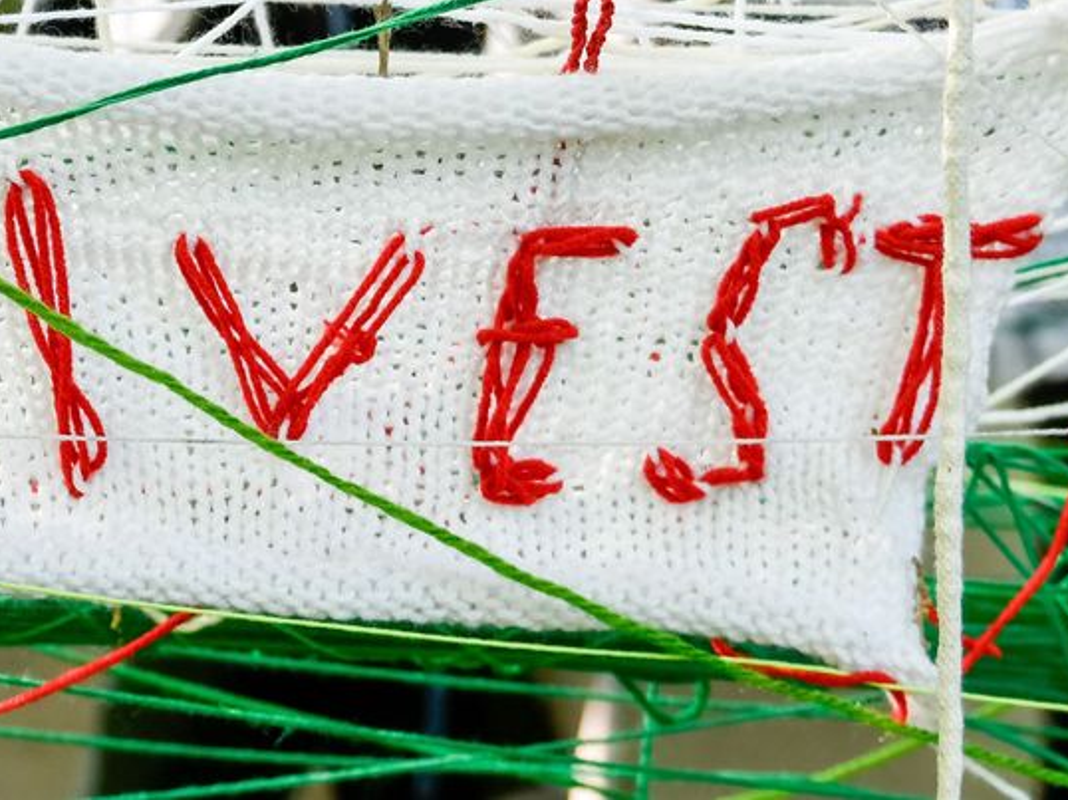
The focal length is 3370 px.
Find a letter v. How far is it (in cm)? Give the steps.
Location: (330, 350)
Opposite edges: (225, 346), (409, 292)
Span in pixels = √((409 − 225)² + (346 − 292)²) = 192 px
Real span ≈ 4.4 cm
Depth = focal length × real span ÷ span in pixels = 3370 × 4.4 ÷ 192 = 77.2 cm
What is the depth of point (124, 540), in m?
0.778
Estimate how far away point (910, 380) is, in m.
0.782
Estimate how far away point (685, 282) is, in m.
0.771
